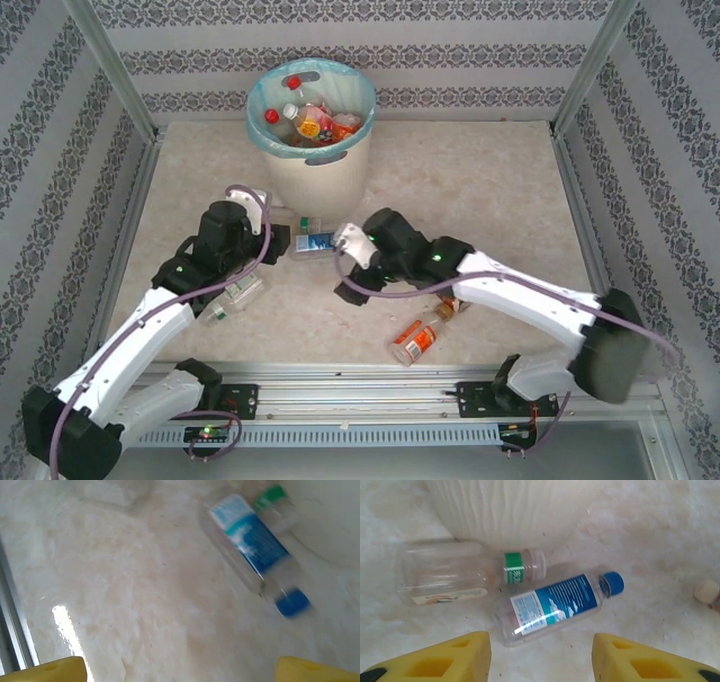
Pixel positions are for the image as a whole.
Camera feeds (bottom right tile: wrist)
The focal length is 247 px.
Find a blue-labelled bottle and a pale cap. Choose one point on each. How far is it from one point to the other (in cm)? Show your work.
Blue-labelled bottle: at (556, 603), depth ≈ 26.1 cm
Pale cap: at (707, 591), depth ≈ 34.3 cm
Offset across the image ≈ 21.8 cm
Depth offset = 34.3 - 26.1 = 8.2 cm
Straight-line distance = √(offset across the image² + depth offset²) = √(21.8² + 8.2²) = 23.3 cm
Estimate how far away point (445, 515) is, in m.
0.291
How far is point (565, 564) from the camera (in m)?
0.350
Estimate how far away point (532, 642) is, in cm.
29.1
